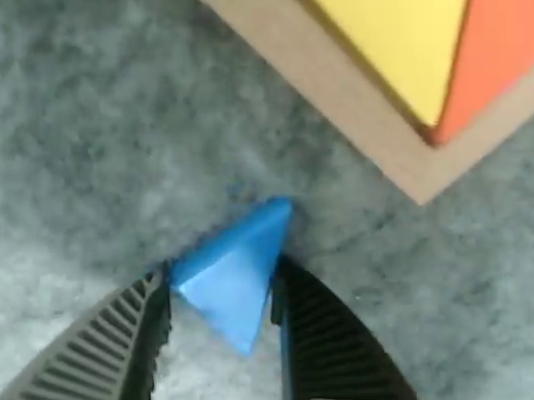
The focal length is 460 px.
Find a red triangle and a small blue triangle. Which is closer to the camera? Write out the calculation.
Red triangle: at (503, 41), depth ≈ 8.1 cm
Small blue triangle: at (223, 277), depth ≈ 11.0 cm
Compare the depths: 8.1 < 11.0
Answer: red triangle
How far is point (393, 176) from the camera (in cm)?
9.6
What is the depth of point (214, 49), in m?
0.086
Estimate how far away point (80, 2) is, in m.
0.079
